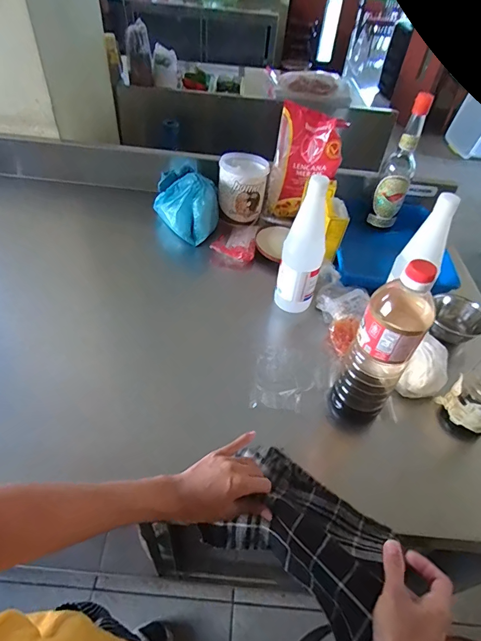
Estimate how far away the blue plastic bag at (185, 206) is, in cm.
84.9
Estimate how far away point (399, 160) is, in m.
0.817
